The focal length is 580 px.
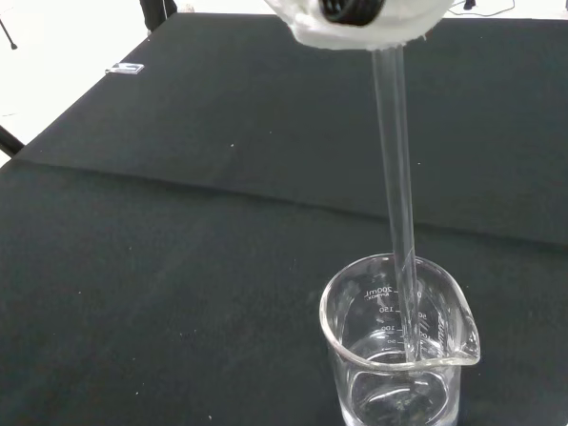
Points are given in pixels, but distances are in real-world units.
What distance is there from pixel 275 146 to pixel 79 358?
260 millimetres

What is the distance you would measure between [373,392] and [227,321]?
0.502 feet

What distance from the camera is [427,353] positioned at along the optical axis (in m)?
0.320

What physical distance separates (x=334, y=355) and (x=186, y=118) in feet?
1.330

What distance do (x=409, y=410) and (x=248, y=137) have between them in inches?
13.70

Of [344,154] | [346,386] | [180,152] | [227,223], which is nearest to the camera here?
[346,386]

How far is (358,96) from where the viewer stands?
59.8 cm

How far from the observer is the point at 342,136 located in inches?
21.71

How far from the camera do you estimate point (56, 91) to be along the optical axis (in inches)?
95.97

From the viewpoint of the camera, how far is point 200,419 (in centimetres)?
35.7

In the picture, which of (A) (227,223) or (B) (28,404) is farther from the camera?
(A) (227,223)

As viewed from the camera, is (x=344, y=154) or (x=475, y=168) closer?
(x=475, y=168)

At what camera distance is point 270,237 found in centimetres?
46.4

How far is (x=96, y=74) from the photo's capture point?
2498mm

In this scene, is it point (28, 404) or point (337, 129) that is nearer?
point (28, 404)

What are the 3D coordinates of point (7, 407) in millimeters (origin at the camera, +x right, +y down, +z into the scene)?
(-181, 127, 386)

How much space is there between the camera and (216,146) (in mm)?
572

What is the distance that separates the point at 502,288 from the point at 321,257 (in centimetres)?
12.9

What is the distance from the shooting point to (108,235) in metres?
0.497

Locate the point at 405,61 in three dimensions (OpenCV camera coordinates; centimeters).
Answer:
(13.2, -16.5, 63.4)

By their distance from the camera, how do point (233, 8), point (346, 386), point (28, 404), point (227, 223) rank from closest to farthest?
point (346, 386)
point (28, 404)
point (227, 223)
point (233, 8)

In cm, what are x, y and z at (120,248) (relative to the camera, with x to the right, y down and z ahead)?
(-13.5, 2.9, 48.4)

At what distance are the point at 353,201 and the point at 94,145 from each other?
11.38 inches
